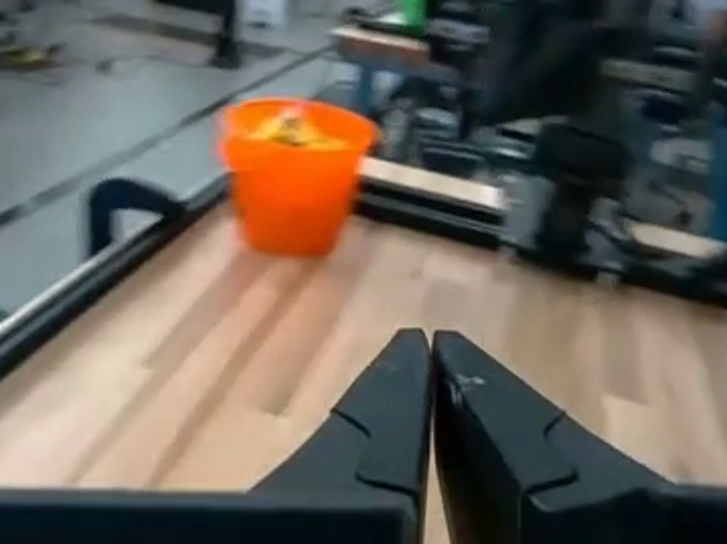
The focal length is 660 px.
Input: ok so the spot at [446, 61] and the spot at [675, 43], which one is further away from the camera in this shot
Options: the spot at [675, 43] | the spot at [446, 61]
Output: the spot at [446, 61]
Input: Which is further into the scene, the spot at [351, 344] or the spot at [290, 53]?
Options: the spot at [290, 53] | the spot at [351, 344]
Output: the spot at [290, 53]
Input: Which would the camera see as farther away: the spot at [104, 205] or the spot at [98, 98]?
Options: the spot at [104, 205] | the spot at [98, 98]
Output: the spot at [98, 98]
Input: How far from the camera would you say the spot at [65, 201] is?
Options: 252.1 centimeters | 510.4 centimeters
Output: 252.1 centimeters
